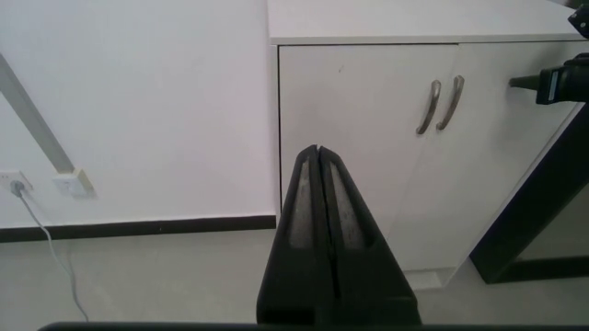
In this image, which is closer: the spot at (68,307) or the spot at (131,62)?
The spot at (131,62), I think.
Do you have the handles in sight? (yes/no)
Yes.
